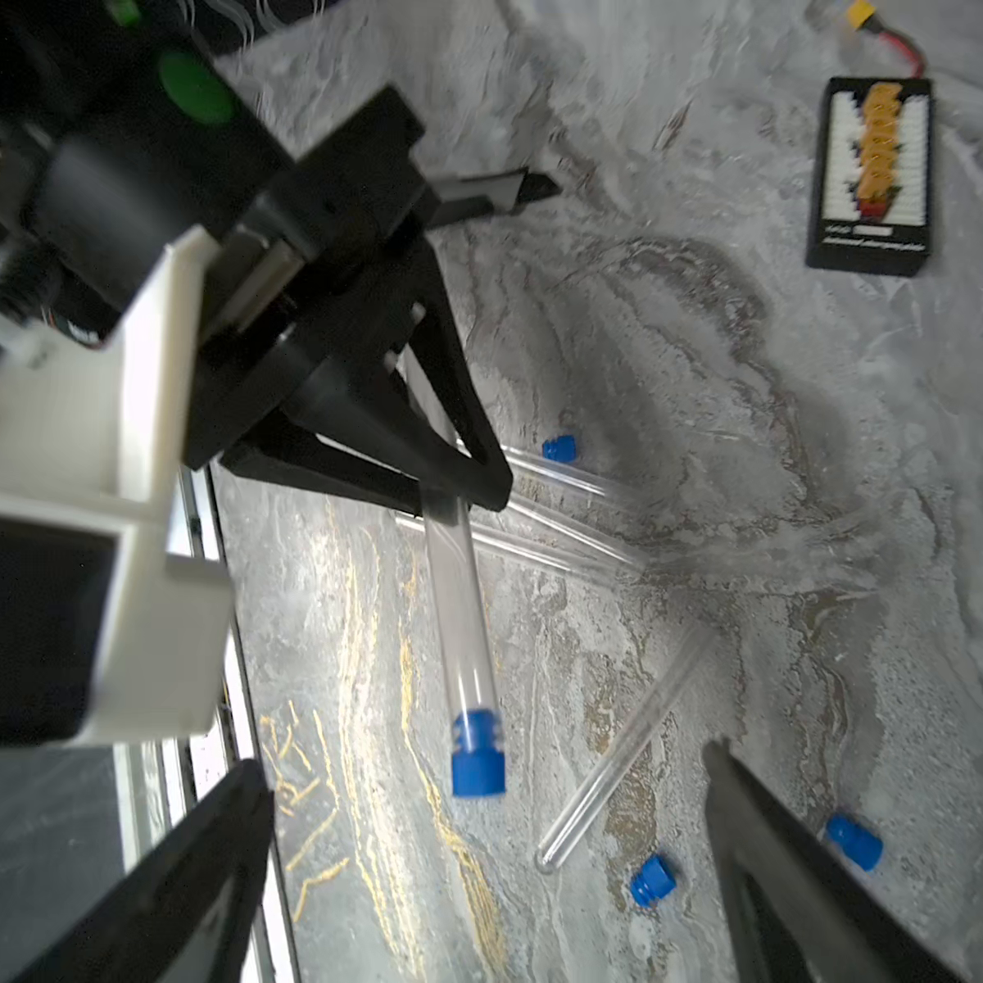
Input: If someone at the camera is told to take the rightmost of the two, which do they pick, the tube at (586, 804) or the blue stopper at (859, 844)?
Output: the blue stopper
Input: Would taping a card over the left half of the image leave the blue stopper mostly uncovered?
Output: yes
